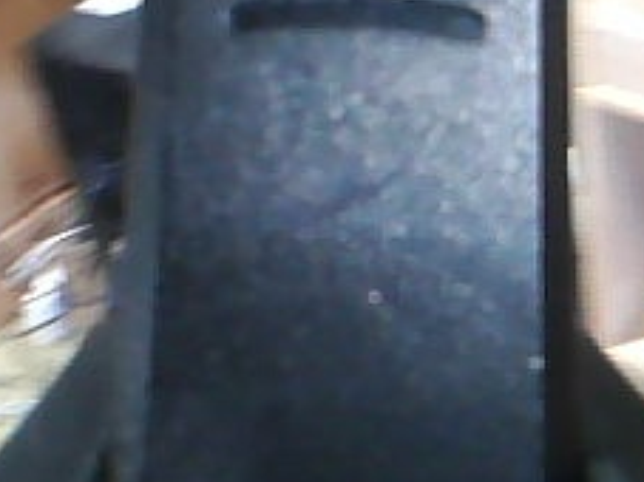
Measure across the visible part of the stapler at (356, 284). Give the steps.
Physical size: about 3.2 cm
Endpoints: (120, 284), (571, 284)
Size in pixels = 571 - 120 = 451 px
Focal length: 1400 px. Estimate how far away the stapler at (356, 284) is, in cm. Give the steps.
Depth = focal length * physical size / size in pixels = 1400 * 3.2 / 451 = 9.9 cm
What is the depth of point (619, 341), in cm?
149.7
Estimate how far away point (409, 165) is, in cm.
10.1
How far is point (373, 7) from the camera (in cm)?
10.7
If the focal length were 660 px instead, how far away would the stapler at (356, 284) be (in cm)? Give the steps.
Depth = focal length * physical size / size in pixels = 660 * 3.2 / 451 = 4.7 cm
